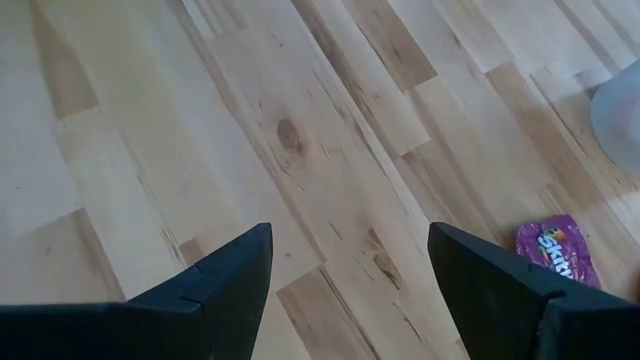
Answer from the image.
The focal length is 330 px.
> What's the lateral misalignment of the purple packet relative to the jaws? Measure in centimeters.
17.4 cm right.
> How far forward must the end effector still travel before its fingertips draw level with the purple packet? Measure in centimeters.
13.5 cm.
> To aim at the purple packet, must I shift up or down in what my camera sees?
Down.
